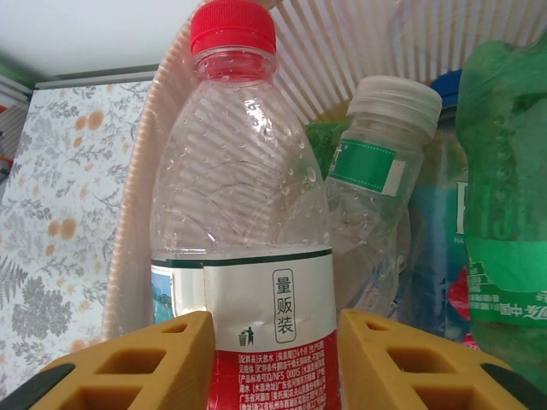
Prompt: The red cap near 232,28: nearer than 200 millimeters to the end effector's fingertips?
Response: Yes

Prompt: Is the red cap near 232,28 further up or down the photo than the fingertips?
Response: Up

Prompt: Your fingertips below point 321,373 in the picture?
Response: No

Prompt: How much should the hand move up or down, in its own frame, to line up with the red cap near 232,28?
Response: Up: 75 millimeters

